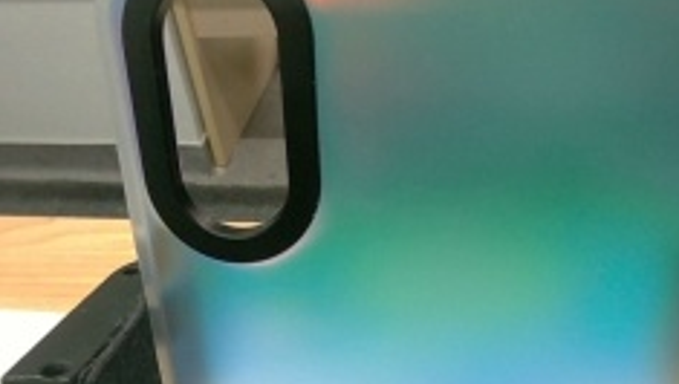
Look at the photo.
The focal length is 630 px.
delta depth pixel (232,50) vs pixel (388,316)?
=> Approx. 153.7 centimeters
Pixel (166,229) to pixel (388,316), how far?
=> Approx. 2.5 centimeters
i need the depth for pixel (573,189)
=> Approx. 6.0 centimeters
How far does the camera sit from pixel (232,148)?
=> Approx. 162.6 centimeters
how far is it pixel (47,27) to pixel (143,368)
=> Approx. 147.7 centimeters
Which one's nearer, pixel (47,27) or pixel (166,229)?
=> Pixel (166,229)
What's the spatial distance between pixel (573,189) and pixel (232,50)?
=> Approx. 160.8 centimeters
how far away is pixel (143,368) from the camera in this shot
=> Approx. 7.5 centimeters
